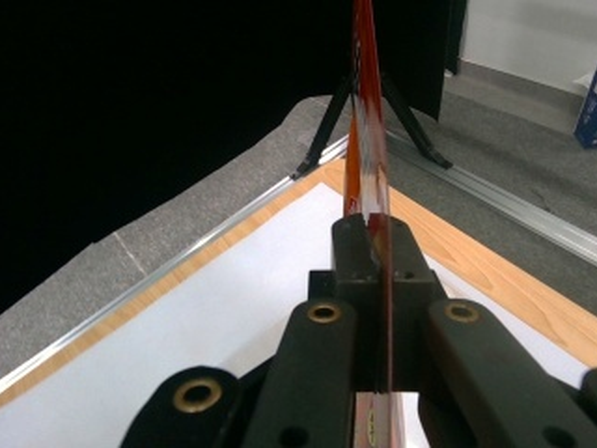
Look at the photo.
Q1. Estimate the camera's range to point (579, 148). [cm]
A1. Approximately 134.2 centimeters.

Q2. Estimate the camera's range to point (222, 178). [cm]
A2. Approximately 154.1 centimeters.

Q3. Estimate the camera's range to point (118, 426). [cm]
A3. Approximately 39.0 centimeters.

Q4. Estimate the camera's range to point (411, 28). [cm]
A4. Approximately 119.1 centimeters.

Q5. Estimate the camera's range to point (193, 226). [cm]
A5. Approximately 141.7 centimeters.

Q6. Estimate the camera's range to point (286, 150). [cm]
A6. Approximately 158.4 centimeters.

